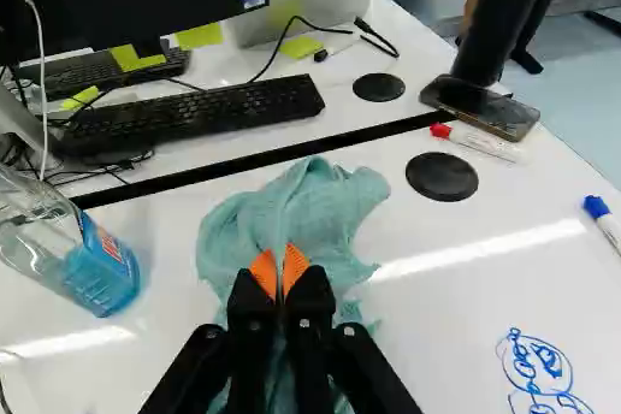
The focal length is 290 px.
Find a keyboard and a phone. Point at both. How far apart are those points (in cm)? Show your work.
Keyboard: pixel (130, 126), depth ≈ 46.6 cm
Phone: pixel (489, 111), depth ≈ 43.3 cm
Gap in the image plane ≈ 56.2 cm
Depth gap = 46.6 - 43.3 = 3.3 cm
Distance = √(gap in the image plane² + depth gap²) = √(56.2² + 3.3²) = 56.3 cm
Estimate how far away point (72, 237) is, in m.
0.244
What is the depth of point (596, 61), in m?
1.723
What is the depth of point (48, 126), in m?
0.515
